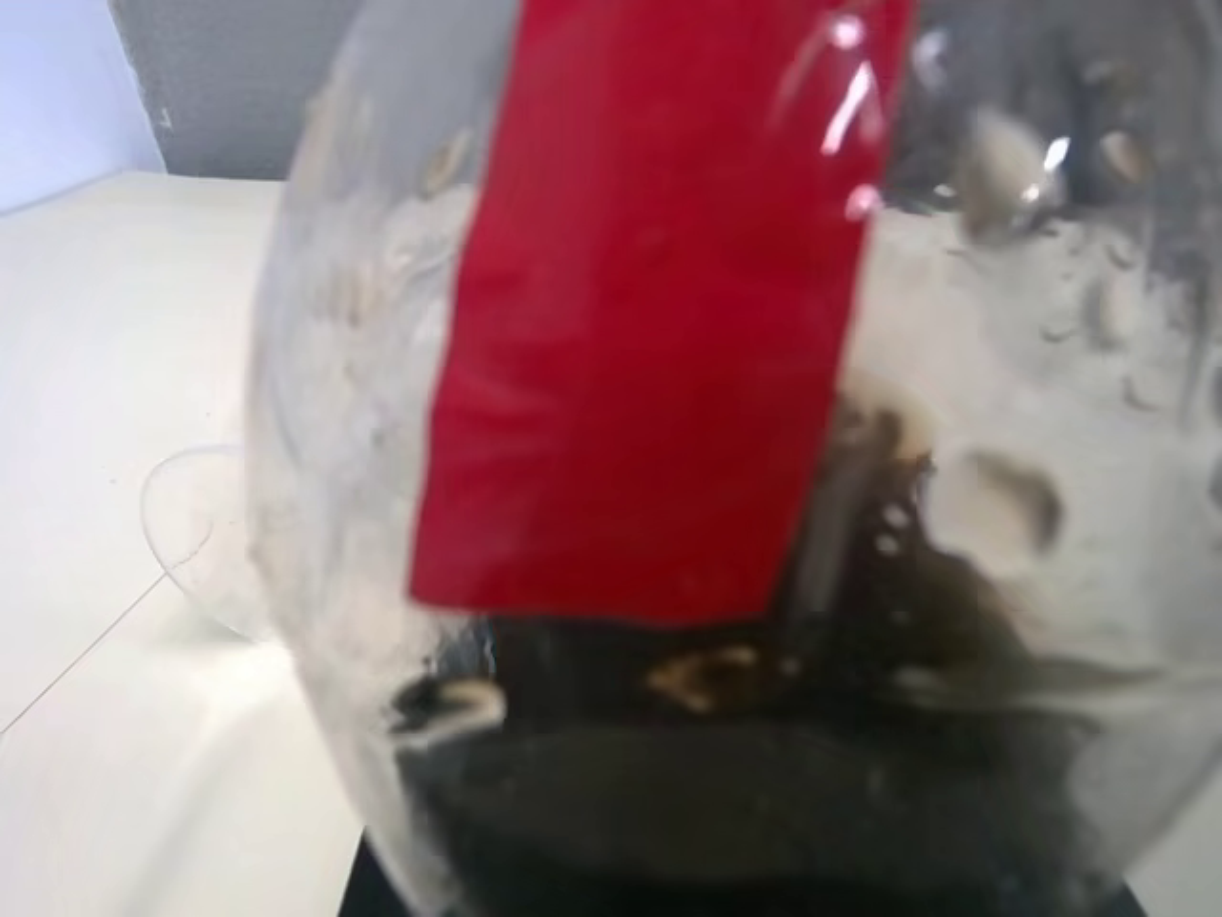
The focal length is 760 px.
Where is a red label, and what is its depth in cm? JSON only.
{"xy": [659, 272], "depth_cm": 12.0}
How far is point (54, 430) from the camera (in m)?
0.339
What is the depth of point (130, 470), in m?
0.311
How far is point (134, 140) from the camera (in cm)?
68.5
